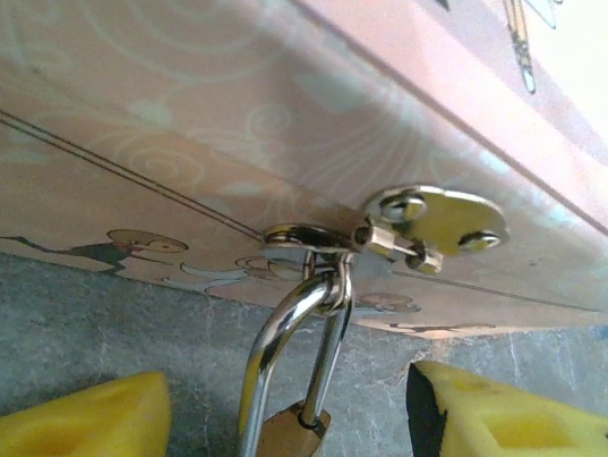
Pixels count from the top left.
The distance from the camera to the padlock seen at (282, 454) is 9.3 centimeters.
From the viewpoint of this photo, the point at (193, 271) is 9.5 centimeters away.
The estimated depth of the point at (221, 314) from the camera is 11.7 centimeters.
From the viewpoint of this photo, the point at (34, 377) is 8.5 centimeters away.
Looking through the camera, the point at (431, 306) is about 11.1 centimeters away.
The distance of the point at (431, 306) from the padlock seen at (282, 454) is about 4.9 centimeters.
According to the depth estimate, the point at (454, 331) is 14.8 centimeters from the camera.
